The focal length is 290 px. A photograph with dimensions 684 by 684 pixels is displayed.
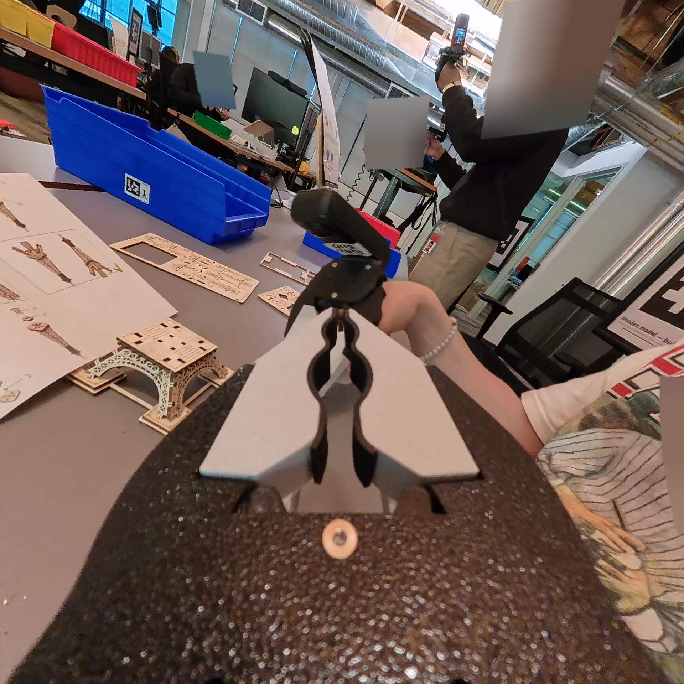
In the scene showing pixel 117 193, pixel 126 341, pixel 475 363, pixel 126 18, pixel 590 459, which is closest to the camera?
pixel 126 341

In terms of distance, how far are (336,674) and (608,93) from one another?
399.7 cm

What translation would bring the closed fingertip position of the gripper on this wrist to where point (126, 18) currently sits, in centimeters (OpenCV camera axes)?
(-369.7, -554.2, 477.4)

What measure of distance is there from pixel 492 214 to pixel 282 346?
125.4 cm

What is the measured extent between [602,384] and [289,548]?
0.40 m

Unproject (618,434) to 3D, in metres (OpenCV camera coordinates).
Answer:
(0.251, 0.084, 0.260)

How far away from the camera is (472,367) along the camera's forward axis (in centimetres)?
34.8

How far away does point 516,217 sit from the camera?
112.2 cm

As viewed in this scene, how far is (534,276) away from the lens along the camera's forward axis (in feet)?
11.68

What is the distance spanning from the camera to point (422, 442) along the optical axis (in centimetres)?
7.1

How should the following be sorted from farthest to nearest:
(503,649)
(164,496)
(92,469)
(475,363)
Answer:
(475,363), (92,469), (164,496), (503,649)

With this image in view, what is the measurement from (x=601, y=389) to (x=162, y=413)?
425 mm

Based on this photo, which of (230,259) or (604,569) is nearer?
(604,569)

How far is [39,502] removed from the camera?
0.14 meters

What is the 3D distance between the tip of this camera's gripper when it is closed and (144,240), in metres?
0.39

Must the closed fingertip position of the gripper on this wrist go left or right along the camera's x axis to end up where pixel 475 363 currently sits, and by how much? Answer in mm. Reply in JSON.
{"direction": "right", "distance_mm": 165}

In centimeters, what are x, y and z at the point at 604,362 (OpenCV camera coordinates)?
(91.6, 7.0, 100.3)

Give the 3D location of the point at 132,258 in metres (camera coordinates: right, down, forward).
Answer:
(-0.256, -0.102, 0.350)

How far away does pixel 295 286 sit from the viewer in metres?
0.52

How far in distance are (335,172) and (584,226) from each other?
348.3 cm

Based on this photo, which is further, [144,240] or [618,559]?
[144,240]

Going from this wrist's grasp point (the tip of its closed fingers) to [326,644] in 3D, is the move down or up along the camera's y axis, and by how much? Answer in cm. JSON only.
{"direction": "down", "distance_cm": 5.6}

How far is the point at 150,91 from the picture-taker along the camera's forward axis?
11.073 ft

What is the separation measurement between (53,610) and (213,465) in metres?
0.13

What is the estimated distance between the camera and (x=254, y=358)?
305mm

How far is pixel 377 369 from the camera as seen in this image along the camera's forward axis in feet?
0.31

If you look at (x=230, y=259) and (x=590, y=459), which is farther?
(x=230, y=259)
